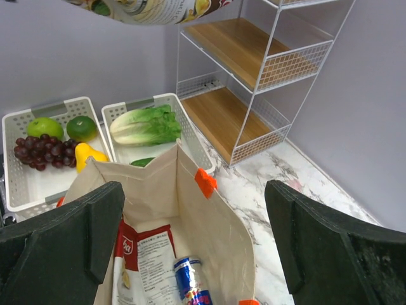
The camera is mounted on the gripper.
In this wrist-cam shot, is the flat packet at (x=149, y=260) right of the fingers?
(1) No
(2) Yes
Answer:
1
The flat packet at (x=149, y=260): how far in front of the fingers, along the direction the hand points?
(1) 7.8 cm
(2) 23.9 cm
(3) 42.0 cm
(4) 13.6 cm
Answer:
1
Compared with the jaws, is the drink can at (x=190, y=280) on the left or the right?
(1) right
(2) left
Answer:
2
Range to the drink can at (x=190, y=280)?
(1) 81.0 cm
(2) 146.3 cm
(3) 264.2 cm
(4) 44.8 cm
Answer:
4
